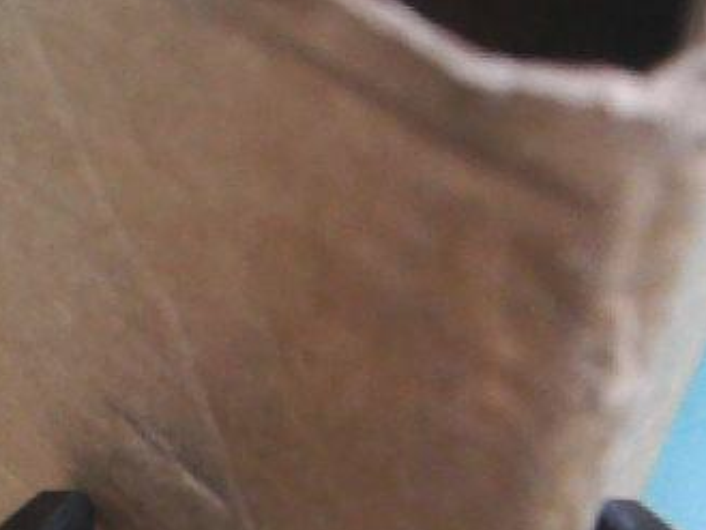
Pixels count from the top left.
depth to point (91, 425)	11.9 centimetres.
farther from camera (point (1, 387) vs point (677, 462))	Point (677, 462).
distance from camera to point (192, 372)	10.1 centimetres.
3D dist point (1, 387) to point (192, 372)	4.1 centimetres.
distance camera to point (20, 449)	13.6 centimetres.
